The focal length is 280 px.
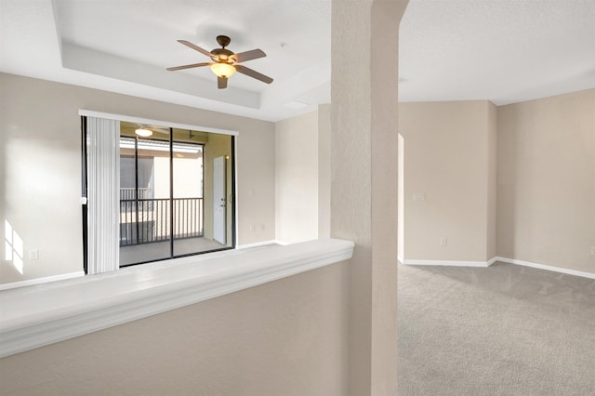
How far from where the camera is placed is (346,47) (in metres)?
1.32

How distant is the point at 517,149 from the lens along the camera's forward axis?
454 cm

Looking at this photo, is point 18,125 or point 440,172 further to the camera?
point 440,172

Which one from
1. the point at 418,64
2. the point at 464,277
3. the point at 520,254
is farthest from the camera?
the point at 520,254

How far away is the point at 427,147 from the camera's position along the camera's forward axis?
4496 mm

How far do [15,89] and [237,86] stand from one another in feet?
9.21

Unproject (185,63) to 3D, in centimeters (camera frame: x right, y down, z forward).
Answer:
(-150, -179, 370)

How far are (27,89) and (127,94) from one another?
1.10 m

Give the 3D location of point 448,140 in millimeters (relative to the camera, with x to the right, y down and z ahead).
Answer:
(2423, -917, 4445)

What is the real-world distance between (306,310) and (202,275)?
1.67ft

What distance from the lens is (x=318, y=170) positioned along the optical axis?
4.77 m

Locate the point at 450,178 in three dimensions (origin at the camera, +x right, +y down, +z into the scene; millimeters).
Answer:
(2461, -322, 4461)

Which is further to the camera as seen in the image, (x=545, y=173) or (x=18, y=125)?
(x=545, y=173)

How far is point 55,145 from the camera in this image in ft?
12.0

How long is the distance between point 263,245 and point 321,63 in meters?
3.74

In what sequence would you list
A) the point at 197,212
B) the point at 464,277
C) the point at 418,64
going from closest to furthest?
the point at 418,64 < the point at 464,277 < the point at 197,212

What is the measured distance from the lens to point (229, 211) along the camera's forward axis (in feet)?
18.4

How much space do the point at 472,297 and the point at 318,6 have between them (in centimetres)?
340

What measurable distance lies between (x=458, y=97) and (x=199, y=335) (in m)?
4.87

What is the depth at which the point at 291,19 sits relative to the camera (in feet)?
8.76

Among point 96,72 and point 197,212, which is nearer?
point 96,72

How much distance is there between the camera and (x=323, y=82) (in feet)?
12.2

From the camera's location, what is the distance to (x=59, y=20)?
2701 millimetres
